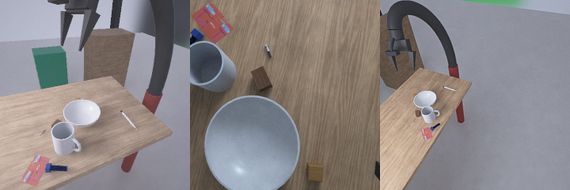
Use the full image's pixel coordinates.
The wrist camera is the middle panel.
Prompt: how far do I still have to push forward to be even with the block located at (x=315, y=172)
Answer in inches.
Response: 8.7

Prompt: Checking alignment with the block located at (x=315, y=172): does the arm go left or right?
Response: right

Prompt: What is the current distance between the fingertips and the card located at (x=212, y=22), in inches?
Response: 15.8

